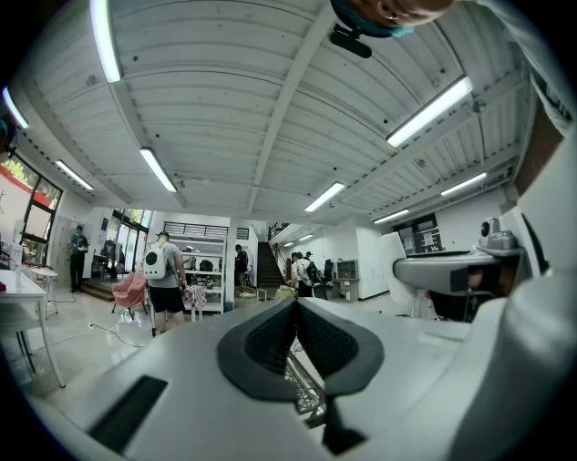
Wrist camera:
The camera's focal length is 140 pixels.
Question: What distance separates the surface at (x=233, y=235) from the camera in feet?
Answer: 12.0

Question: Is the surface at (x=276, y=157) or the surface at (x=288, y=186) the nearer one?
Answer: surface at (x=276, y=157)

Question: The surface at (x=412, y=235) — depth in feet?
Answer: 13.7

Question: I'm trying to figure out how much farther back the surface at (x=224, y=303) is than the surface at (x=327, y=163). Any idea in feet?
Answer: 2.5

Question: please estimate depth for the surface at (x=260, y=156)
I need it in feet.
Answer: 6.2

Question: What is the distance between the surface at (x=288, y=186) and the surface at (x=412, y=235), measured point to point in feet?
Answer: 16.5

